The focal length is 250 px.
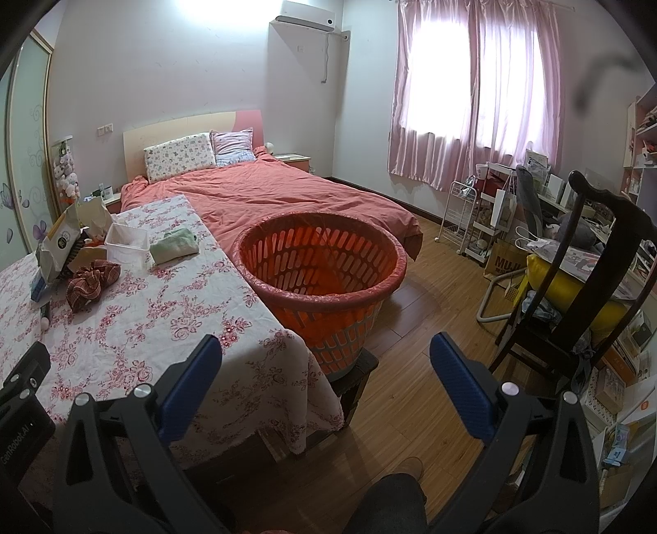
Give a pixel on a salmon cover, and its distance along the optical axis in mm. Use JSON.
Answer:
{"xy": [279, 197], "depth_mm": 1331}

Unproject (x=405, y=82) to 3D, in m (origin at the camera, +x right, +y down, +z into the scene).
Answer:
(0.820, -1.940, 2.014)

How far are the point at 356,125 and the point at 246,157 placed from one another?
1.466m

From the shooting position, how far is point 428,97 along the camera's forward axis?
191.0 cm

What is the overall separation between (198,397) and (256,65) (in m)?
3.047

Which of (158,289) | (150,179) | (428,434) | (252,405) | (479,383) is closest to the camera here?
(479,383)

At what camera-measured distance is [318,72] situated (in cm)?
246.0

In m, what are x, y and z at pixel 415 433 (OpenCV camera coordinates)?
(0.335, 0.623, 0.765)

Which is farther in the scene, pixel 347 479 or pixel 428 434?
pixel 428 434

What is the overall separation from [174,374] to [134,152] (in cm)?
256.4

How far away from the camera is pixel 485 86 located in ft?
4.647

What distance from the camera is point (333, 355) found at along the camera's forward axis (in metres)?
0.380

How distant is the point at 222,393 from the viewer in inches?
7.80

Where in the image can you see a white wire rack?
[464, 218]

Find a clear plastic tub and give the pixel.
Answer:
[127,245]

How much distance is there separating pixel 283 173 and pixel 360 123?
1.564 m

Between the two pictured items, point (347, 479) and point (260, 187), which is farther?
point (260, 187)

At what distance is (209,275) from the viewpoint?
0.296 m

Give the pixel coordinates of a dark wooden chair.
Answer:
[591,288]

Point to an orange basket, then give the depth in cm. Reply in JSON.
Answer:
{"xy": [320, 267], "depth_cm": 55.4}

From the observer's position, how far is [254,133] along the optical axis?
2.326 m

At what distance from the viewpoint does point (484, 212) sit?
5.599 ft
